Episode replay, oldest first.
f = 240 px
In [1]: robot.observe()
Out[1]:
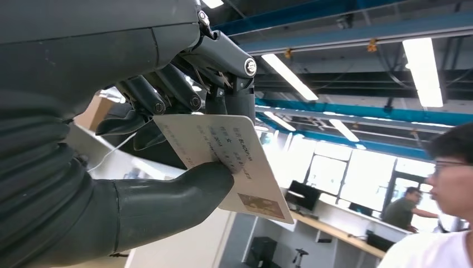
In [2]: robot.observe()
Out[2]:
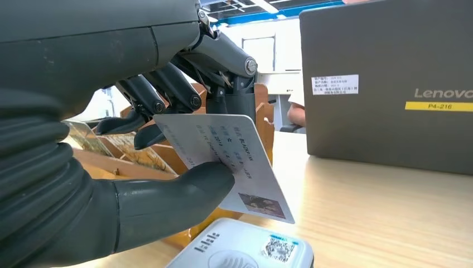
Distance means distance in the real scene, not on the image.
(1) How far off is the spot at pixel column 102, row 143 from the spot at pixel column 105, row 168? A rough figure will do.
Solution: 0.03 m.
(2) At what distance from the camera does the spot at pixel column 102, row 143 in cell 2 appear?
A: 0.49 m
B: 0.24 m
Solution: B
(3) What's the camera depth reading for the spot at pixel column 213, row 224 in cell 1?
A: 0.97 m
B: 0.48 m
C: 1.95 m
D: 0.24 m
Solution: B
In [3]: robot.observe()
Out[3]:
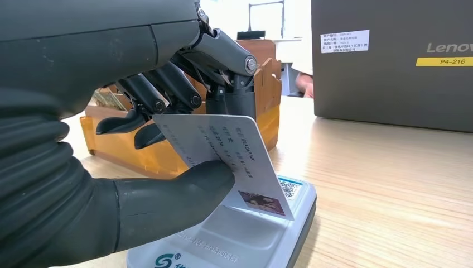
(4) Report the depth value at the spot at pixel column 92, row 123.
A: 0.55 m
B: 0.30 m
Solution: B
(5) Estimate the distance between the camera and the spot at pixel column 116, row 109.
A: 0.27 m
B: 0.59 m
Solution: A
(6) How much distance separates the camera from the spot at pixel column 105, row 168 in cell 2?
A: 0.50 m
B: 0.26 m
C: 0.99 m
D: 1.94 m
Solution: B
